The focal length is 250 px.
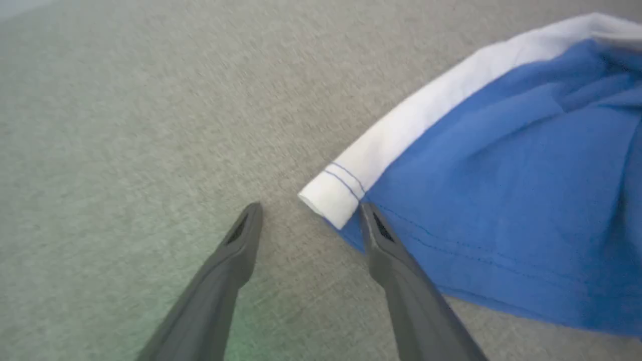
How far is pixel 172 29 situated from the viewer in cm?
15.9

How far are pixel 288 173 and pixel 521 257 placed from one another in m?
0.107

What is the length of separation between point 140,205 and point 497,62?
19.4 cm

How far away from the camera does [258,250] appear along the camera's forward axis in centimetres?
9.9

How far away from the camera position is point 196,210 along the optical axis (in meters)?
0.104

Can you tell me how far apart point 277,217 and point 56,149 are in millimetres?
115

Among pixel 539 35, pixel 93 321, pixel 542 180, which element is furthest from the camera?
pixel 539 35

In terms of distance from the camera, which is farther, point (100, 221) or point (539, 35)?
point (539, 35)

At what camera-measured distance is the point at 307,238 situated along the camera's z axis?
10.2 centimetres

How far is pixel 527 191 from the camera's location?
0.108 metres

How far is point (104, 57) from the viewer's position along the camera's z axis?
147mm

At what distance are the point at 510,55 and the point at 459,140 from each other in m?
0.074

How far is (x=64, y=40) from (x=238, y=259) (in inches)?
7.89

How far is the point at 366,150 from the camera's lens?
0.365ft

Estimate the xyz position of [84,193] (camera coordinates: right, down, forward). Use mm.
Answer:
(-103, 9, 105)

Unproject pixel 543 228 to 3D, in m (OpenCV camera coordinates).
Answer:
(0.098, 0.024, 0.104)

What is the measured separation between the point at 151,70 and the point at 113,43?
0.043 meters

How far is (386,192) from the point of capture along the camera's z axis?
108 millimetres

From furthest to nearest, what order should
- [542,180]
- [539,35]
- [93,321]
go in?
[539,35]
[542,180]
[93,321]

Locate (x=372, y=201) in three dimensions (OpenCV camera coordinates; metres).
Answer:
(0.023, 0.013, 0.108)

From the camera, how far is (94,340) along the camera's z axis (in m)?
0.083

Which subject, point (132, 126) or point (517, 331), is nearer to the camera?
point (517, 331)
